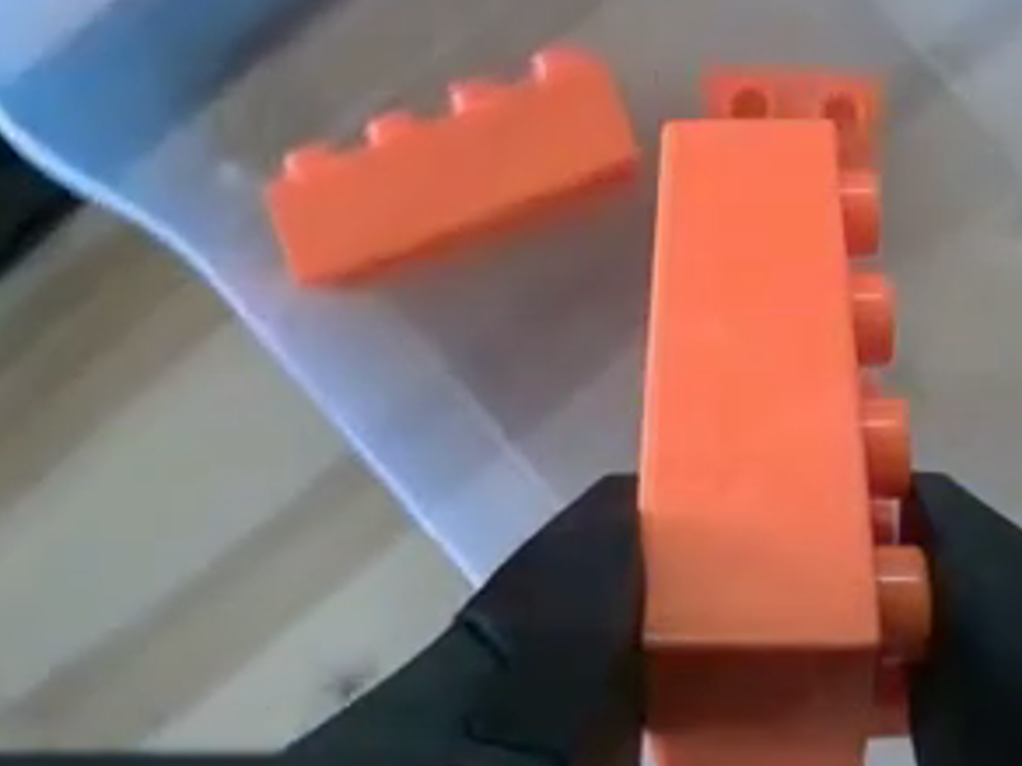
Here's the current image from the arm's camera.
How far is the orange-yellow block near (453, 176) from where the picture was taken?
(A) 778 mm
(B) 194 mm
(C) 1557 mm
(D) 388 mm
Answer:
B
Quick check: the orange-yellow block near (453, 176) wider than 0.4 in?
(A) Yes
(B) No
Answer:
A
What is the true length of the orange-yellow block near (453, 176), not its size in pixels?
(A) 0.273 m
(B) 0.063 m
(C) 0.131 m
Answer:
B
